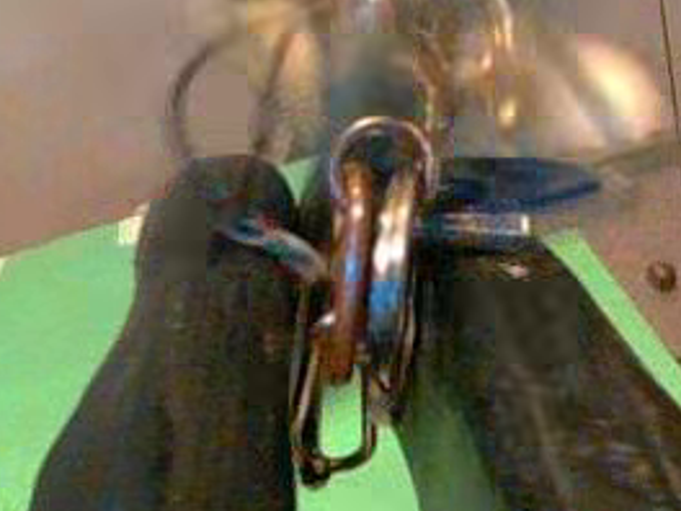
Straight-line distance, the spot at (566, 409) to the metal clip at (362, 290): 0.8 inches.
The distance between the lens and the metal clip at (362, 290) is 3.2 inches.
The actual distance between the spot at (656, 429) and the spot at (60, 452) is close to 1.5 inches.
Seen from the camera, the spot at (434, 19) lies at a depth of 4.5 inches.
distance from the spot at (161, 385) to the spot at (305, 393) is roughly 0.5 inches
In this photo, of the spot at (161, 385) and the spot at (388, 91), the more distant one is the spot at (388, 91).
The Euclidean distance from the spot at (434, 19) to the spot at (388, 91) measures 0.8 inches.
